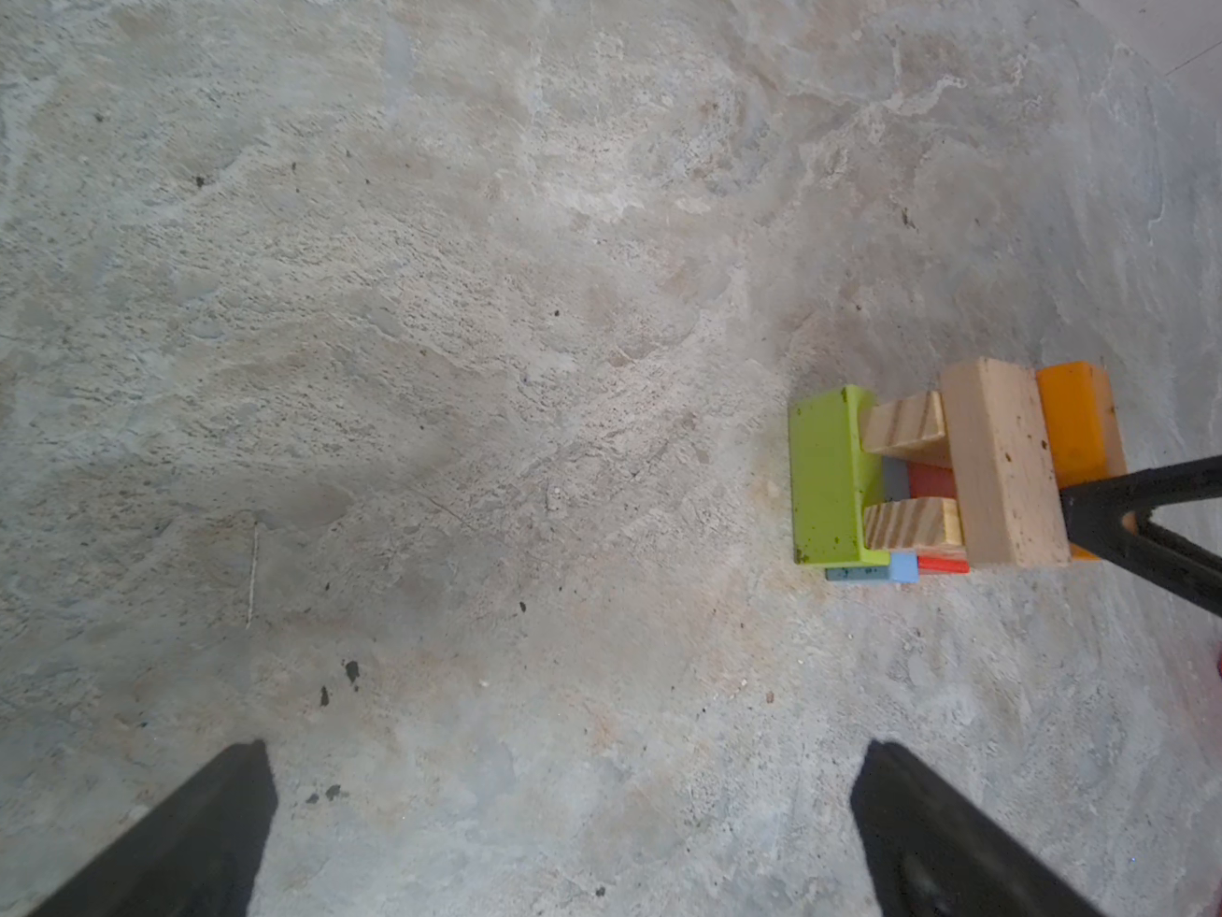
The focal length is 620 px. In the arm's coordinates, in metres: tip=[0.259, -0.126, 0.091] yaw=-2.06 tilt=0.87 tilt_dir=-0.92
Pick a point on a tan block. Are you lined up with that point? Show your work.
Tan block: pixel (998, 458)
Going straight down, the gripper lands at: (414, 712)
Gap right in the picture ≈ 0.150 m
Gap up in the picture ≈ 0.063 m
Picture right, in the arm's axes = (cos(yaw), sin(yaw)) = (cos(-2.06), sin(-2.06)) = (-0.470, -0.883)
Picture up, in the arm's axes = (-sin(yaw), cos(yaw)) = (0.883, -0.470)
Move = gap right × picture right + gap up × picture up = 0.150 × (-0.470, -0.883) + 0.063 × (0.883, -0.470) = (-0.015, -0.162) m
Goal = tip + move = (0.259, -0.126) + (-0.015, -0.162) = (0.244, -0.288) m
Distance to move = √((-0.015)² + (-0.162)²) = 0.163 m
Lined up (within 0.02 m)? 0.163 ≥ 0.02, so no
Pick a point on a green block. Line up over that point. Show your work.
Green block: pixel (829, 480)
Going straight down, the gripper lands at: (414, 712)
Gap right in the picture ≈ 0.144 m
Gap up in the picture ≈ 0.066 m
Picture right, in the arm's axes = (cos(yaw), sin(yaw)) = (cos(-2.06), sin(-2.06)) = (-0.470, -0.883)
Picture up, in the arm's axes = (-sin(yaw), cos(yaw)) = (0.883, -0.470)
Move = gap right × picture right + gap up × picture up = 0.144 × (-0.470, -0.883) + 0.066 × (0.883, -0.470) = (-0.009, -0.158) m
Goal = tip + move = (0.259, -0.126) + (-0.009, -0.158) = (0.250, -0.284) m
Distance to move = √((-0.009)² + (-0.158)²) = 0.158 m
Lined up to begin with (within 0.02 m)? 0.158 ≥ 0.02, so no
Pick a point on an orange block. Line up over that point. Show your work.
Orange block: pixel (1071, 420)
Going straight down, the gripper lands at: (414, 712)
Gap right in the picture ≈ 0.187 m
Gap up in the picture ≈ 0.077 m
Picture right, in the arm's axes = (cos(yaw), sin(yaw)) = (cos(-2.06), sin(-2.06)) = (-0.470, -0.883)
Picture up, in the arm's axes = (-sin(yaw), cos(yaw)) = (0.883, -0.470)
Move = gap right × picture right + gap up × picture up = 0.187 × (-0.470, -0.883) + 0.077 × (0.883, -0.470) = (-0.020, -0.201) m
Goal = tip + move = (0.259, -0.126) + (-0.020, -0.201) = (0.239, -0.327) m
Distance to move = √((-0.020)² + (-0.201)²) = 0.202 m
Lined up to begin with (within 0.02 m)? 0.202 ≥ 0.02, so no
